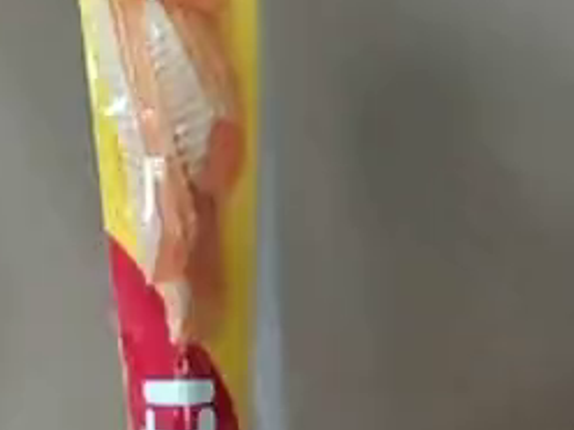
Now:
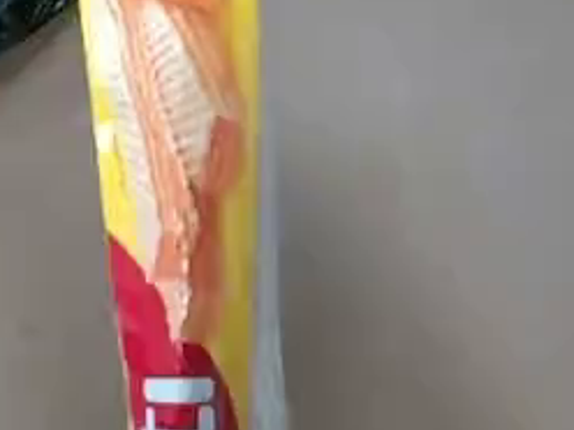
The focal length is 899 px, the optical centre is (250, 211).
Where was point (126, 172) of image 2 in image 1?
moved
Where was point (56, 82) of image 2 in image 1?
out of view
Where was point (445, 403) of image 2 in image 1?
out of view
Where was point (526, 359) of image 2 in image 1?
out of view
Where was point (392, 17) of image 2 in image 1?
out of view
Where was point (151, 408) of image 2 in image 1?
moved
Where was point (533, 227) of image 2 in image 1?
out of view
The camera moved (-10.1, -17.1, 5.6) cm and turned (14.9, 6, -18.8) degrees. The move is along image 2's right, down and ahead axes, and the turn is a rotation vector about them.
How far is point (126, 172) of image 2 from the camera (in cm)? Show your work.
Same point in image 1: it moved, so can't triangulate
Depth: about 11.5 cm
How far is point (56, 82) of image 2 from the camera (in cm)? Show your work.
Same point in image 1: out of view, so can't triangulate
Depth: about 74.3 cm
